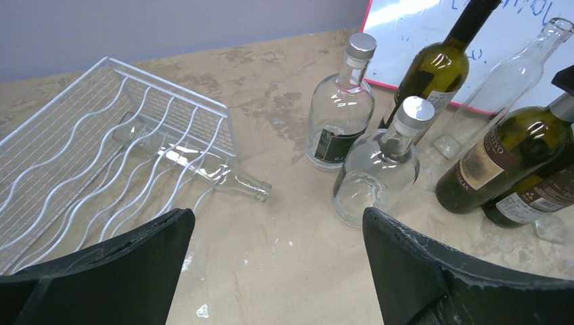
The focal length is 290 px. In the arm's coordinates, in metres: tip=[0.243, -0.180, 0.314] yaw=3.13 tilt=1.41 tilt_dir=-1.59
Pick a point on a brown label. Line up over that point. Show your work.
Brown label: at (487, 159)
Where the gripper would land: (268, 302)
Error right in the image: about 0.280 m
Error up in the image: about 0.156 m
Image right, in the arm's axes = (cos(yaw), sin(yaw)) = (cos(3.13), sin(3.13)) = (-1.000, 0.012)
Image up, in the arm's axes = (-sin(yaw), cos(yaw)) = (-0.012, -1.000)
Move = error right * image right + error up * image up = 0.280 * (-1.000, 0.012) + 0.156 * (-0.012, -1.000) = (-0.282, -0.153) m
Goal = tip + move = (0.243, -0.180) + (-0.282, -0.153) = (-0.039, -0.333) m
Distance to move = sqrt((-0.282)^2 + (-0.153)^2) = 0.321 m
Lined up already (within 0.02 m)? 0.321 >= 0.02, so no
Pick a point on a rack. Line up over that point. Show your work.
Rack: at (100, 186)
Where the gripper would land: (268, 302)
Error right in the image: about -0.278 m
Error up in the image: about 0.167 m
Image right, in the arm's axes = (cos(yaw), sin(yaw)) = (cos(3.13), sin(3.13)) = (-1.000, 0.012)
Image up, in the arm's axes = (-sin(yaw), cos(yaw)) = (-0.012, -1.000)
Move = error right * image right + error up * image up = -0.278 * (-1.000, 0.012) + 0.167 * (-0.012, -1.000) = (0.276, -0.170) m
Goal = tip + move = (0.243, -0.180) + (0.276, -0.170) = (0.519, -0.350) m
Distance to move = sqrt(0.276^2 + (-0.170)^2) = 0.324 m
Lined up already (within 0.02 m)? 0.324 >= 0.02, so no
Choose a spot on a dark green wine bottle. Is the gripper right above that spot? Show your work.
Dark green wine bottle: at (437, 72)
Where the gripper would land: (268, 302)
Error right in the image: about 0.205 m
Error up in the image: about 0.245 m
Image right, in the arm's axes = (cos(yaw), sin(yaw)) = (cos(3.13), sin(3.13)) = (-1.000, 0.012)
Image up, in the arm's axes = (-sin(yaw), cos(yaw)) = (-0.012, -1.000)
Move = error right * image right + error up * image up = 0.205 * (-1.000, 0.012) + 0.245 * (-0.012, -1.000) = (-0.208, -0.243) m
Goal = tip + move = (0.243, -0.180) + (-0.208, -0.243) = (0.035, -0.423) m
Distance to move = sqrt((-0.208)^2 + (-0.243)^2) = 0.320 m
Lined up (within 0.02 m)? 0.320 >= 0.02, so no
